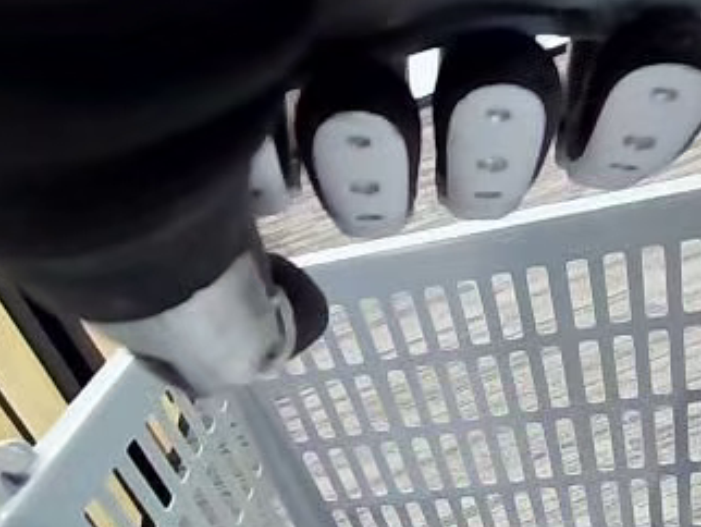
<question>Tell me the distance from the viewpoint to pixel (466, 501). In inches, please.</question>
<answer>13.5 in.</answer>
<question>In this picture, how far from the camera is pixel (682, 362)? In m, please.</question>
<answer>That's 0.280 m.</answer>
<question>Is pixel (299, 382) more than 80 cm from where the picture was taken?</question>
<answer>no</answer>
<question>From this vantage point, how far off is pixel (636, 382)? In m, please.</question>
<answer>About 0.290 m.</answer>
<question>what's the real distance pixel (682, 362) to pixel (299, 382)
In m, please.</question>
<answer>Just about 0.173 m.</answer>
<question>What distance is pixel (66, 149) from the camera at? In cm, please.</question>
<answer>I'd estimate 5.4 cm.</answer>
